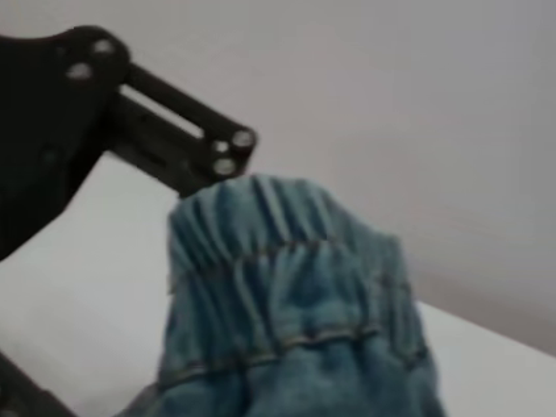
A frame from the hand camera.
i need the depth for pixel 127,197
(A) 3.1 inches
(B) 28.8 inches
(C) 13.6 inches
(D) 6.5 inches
B
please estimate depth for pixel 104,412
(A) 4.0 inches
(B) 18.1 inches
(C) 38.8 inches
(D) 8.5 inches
B
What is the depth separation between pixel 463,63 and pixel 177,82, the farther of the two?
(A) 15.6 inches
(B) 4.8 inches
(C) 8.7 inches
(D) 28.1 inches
C
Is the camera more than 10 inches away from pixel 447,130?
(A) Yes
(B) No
A
